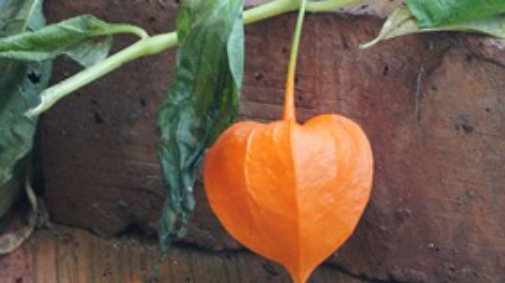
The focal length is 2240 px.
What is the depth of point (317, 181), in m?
0.65
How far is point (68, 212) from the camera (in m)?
0.77
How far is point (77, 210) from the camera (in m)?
0.77
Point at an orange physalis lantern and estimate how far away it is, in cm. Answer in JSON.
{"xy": [291, 185], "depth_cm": 64.1}
